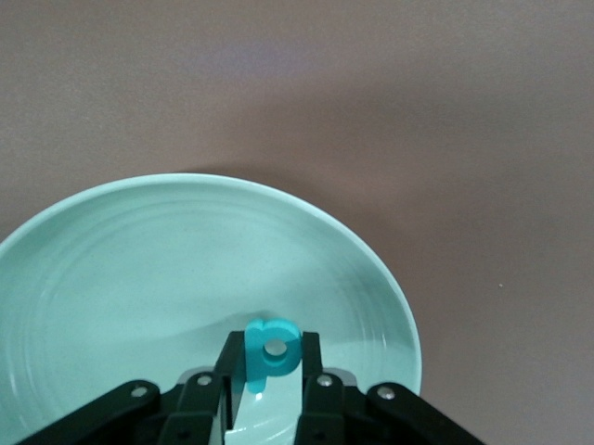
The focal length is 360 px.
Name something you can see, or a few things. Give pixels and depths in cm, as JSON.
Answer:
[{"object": "green plate", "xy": [140, 269], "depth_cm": 16.2}]

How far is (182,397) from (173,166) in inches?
3.59

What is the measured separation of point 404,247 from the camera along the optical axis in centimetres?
17.1

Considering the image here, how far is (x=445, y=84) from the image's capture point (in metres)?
0.150

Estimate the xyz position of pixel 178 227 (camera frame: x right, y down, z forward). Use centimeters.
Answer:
(-5.2, 0.2, 15.6)

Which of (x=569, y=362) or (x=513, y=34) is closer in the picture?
(x=513, y=34)

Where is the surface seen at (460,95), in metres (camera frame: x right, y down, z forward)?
(0.069, -0.054, 0.152)

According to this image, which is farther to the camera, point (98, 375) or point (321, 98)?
point (98, 375)

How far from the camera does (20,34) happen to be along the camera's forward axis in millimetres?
136

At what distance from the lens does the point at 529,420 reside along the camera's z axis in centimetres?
20.7

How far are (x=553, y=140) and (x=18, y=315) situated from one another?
25.0 cm

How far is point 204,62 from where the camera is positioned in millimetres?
142

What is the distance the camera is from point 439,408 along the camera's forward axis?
0.654 ft

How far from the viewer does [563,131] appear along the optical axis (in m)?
0.158

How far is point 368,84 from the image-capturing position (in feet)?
0.486

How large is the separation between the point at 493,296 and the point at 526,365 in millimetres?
51

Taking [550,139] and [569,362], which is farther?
[569,362]

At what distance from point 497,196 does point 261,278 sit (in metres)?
0.116
